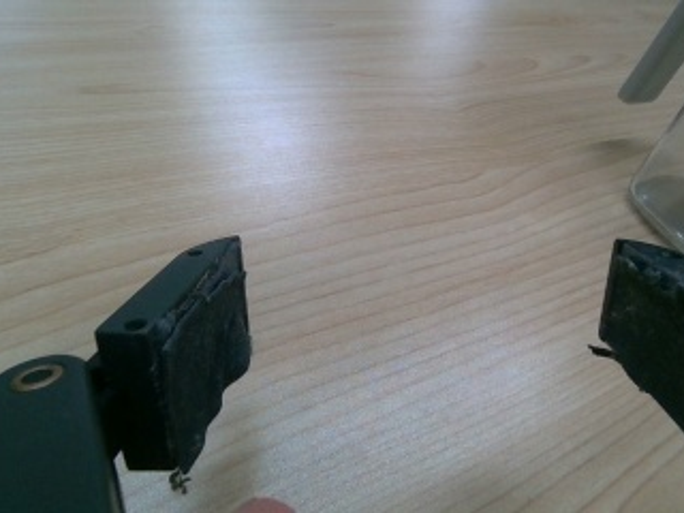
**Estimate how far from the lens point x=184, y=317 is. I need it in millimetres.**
Around 73 millimetres

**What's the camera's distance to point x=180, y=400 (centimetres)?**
Around 7.1 centimetres

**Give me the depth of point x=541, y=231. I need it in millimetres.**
Around 179 millimetres

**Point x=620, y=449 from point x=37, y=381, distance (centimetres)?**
Around 13.6 centimetres

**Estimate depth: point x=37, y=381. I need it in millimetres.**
Around 66 millimetres

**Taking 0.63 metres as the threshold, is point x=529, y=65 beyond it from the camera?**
No

